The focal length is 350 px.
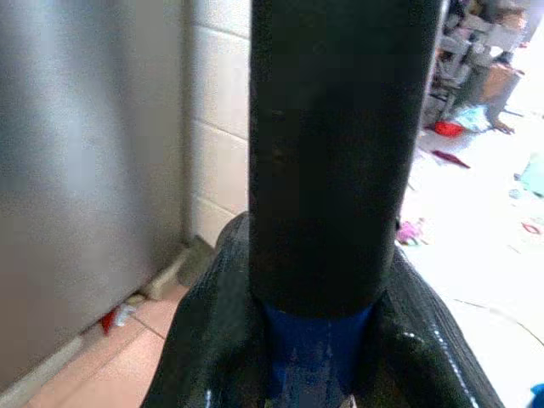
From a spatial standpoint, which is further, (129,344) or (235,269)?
(129,344)

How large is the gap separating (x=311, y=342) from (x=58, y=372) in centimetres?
95.2

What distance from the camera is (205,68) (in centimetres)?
84.2

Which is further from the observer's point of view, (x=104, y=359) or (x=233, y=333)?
(x=104, y=359)

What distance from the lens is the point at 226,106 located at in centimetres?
85.8

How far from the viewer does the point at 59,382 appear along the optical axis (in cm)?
77.5

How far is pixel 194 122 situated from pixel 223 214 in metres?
0.28

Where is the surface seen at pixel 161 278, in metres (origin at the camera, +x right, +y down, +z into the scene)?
(-0.313, 0.224, 0.982)

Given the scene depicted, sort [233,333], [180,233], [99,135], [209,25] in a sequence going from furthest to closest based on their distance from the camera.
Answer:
1. [180,233]
2. [209,25]
3. [99,135]
4. [233,333]

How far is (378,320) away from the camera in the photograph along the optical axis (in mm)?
62

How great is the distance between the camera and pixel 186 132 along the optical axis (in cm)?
87.6

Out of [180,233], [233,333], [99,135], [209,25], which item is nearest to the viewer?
[233,333]

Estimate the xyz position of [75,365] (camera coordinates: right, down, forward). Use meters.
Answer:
(-0.459, 0.387, 0.809)

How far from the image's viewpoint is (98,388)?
780 millimetres

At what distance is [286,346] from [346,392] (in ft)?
0.08

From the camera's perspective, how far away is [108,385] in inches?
30.99

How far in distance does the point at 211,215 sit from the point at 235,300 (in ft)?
3.29

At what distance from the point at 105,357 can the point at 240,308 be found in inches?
37.17

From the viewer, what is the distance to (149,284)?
959 mm

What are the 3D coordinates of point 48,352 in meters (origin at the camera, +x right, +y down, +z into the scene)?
(-0.471, 0.322, 0.730)

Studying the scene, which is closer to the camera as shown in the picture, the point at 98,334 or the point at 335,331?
the point at 335,331

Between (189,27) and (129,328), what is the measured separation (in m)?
0.75

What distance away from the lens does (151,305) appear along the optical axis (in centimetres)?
97.4
